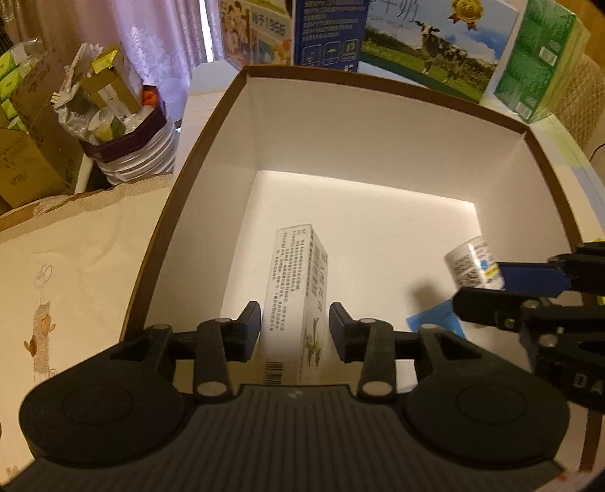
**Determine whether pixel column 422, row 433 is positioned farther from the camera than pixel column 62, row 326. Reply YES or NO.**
NO.

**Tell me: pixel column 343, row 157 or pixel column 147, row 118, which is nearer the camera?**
pixel column 343, row 157

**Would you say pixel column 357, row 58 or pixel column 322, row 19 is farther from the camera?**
pixel column 357, row 58

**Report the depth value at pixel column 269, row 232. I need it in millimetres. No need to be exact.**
242

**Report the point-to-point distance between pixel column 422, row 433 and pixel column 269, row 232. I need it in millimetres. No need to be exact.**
210

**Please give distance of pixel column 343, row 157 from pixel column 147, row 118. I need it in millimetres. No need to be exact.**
692

